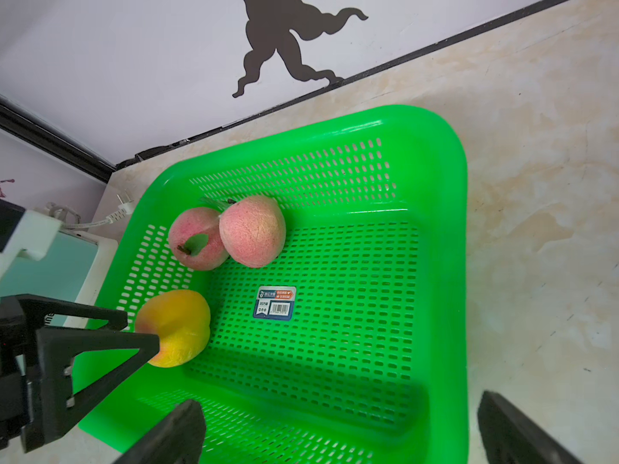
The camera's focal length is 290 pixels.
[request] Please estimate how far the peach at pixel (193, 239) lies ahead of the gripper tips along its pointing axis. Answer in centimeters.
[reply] Approx. 24.0 cm
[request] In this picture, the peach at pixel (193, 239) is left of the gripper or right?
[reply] Left
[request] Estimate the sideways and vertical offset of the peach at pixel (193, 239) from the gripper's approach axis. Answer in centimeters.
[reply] Left: 17.2 cm and down: 5.1 cm
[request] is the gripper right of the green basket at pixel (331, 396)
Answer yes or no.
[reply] Yes
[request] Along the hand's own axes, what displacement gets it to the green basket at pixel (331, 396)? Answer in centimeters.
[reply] Left: 1.0 cm, down: 14.2 cm and forward: 11.8 cm
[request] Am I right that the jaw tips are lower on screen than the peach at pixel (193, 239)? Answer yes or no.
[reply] Yes
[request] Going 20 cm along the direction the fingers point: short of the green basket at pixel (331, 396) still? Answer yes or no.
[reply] No
